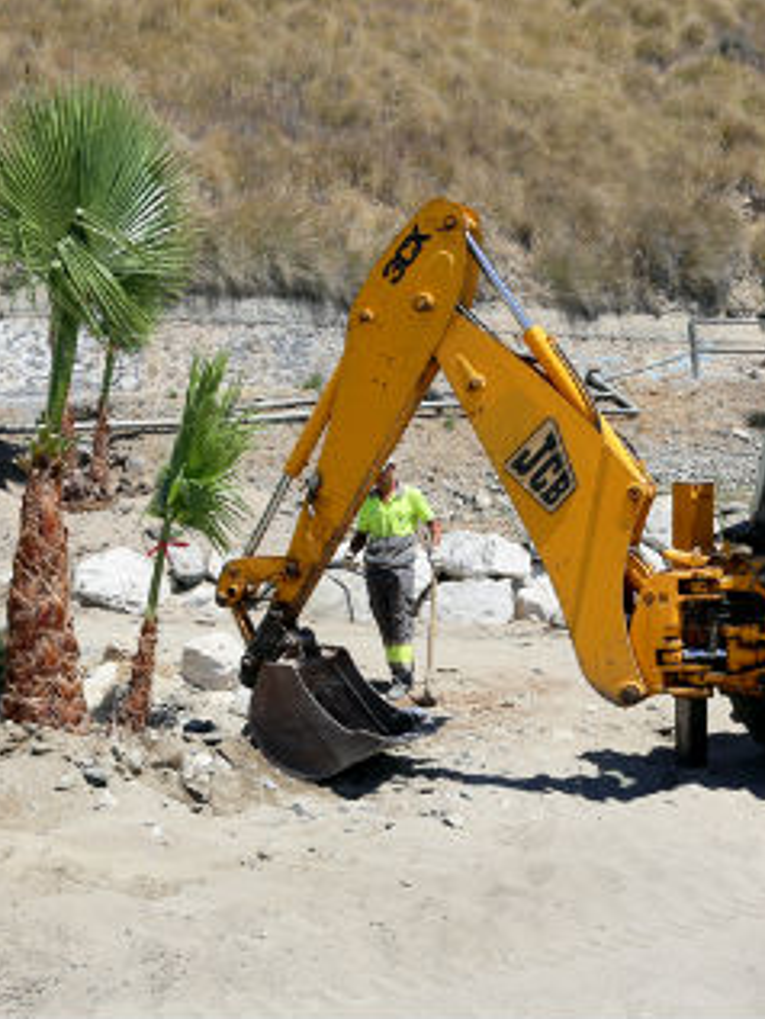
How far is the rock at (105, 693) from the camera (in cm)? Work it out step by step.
Edge pixels: (116, 659), (92, 719)
Real size ≈ 37.5 cm
Apparent size = √((116 − 92)² + (719 − 659)²) = 65 px
Focal length ≈ 1480 px
Distance = focal length × real size ÷ apparent size = 1480 × 37.5 ÷ 65 = 853.8 cm
